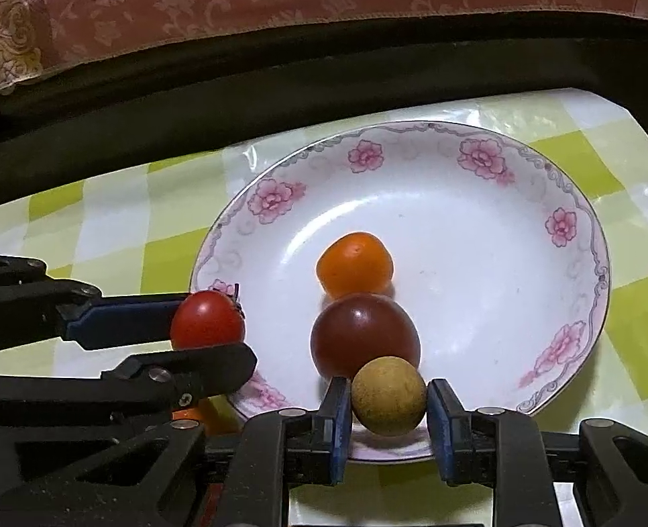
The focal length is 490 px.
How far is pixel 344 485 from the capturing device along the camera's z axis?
0.182m

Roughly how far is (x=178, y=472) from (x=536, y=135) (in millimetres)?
277

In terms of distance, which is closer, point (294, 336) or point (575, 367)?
point (575, 367)

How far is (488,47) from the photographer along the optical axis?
28.8 centimetres

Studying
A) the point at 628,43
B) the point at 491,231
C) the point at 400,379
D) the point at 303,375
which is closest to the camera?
the point at 400,379

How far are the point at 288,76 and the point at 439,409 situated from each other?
0.253m

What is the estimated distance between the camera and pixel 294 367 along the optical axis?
0.212m

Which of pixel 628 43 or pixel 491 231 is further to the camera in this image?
pixel 628 43

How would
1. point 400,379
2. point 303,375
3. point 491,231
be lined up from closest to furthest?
point 400,379 < point 303,375 < point 491,231

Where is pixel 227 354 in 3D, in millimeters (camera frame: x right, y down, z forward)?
(-33, 30, 165)

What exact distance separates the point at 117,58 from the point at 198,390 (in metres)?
0.275

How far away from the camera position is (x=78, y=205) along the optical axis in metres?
0.332

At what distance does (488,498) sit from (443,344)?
68mm

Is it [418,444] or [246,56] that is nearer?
[418,444]

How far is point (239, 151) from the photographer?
322mm

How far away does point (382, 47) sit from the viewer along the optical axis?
297mm

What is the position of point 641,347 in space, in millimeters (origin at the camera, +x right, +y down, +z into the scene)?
(137, 37, 182)

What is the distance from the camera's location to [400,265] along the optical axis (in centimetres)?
23.7

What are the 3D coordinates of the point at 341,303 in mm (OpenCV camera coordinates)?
(6, 15, 185)

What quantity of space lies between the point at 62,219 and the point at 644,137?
0.401 m

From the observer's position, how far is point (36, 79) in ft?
1.087

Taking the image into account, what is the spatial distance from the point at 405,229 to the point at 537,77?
0.510ft

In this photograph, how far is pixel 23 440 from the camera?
0.090 metres
